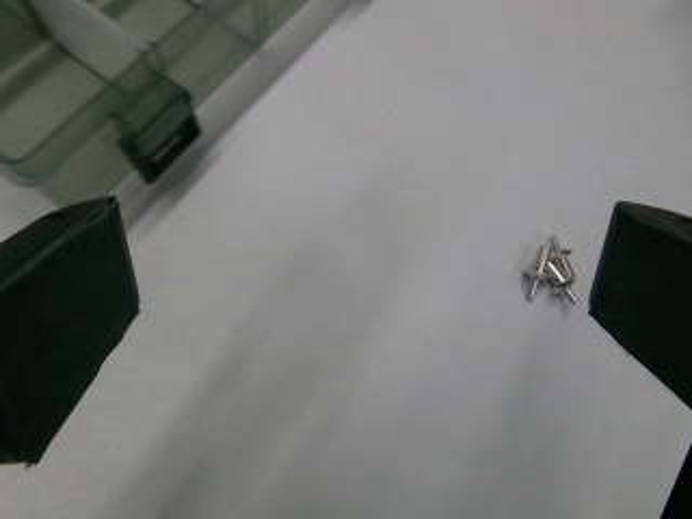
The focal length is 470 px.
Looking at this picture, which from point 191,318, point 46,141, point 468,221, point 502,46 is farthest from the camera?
point 502,46

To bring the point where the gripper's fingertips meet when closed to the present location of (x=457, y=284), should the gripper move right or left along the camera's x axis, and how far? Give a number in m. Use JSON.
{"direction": "right", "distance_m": 0.037}

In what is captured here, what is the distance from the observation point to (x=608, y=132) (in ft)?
0.645

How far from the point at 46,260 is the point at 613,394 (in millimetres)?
173

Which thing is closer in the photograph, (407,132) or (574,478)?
(574,478)

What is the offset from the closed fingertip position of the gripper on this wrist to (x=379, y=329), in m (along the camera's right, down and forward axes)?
(0.009, 0.028, 0.051)

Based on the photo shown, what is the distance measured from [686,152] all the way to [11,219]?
262mm

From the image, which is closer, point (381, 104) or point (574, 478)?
point (574, 478)

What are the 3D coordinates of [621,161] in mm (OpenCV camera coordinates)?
(113, -40, 193)

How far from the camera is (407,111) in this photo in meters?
0.186

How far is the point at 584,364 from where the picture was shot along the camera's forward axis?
0.165m

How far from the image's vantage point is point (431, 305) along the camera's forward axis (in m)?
0.164

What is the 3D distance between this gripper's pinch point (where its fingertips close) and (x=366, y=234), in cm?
6.1

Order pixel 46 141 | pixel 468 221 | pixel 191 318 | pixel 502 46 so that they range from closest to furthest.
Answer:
pixel 46 141, pixel 191 318, pixel 468 221, pixel 502 46

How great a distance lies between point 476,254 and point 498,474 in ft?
0.243

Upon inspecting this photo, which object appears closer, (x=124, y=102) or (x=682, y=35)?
(x=124, y=102)

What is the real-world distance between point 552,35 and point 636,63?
4.0cm

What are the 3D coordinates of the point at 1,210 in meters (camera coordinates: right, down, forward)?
(-0.116, -0.016, 0.155)

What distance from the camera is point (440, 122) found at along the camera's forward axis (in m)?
0.187

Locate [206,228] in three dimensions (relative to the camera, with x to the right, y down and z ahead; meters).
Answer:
(-0.048, -0.011, 0.162)

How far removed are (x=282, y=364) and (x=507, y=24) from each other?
0.174 metres

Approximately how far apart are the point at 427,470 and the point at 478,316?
0.054m

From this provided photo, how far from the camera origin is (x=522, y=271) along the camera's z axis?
6.79 inches

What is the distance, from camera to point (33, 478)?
0.132 metres

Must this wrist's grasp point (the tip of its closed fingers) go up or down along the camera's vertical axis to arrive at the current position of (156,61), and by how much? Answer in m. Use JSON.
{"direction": "up", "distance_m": 0.053}

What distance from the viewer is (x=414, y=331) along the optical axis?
160 millimetres

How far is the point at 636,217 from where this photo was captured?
7.8cm
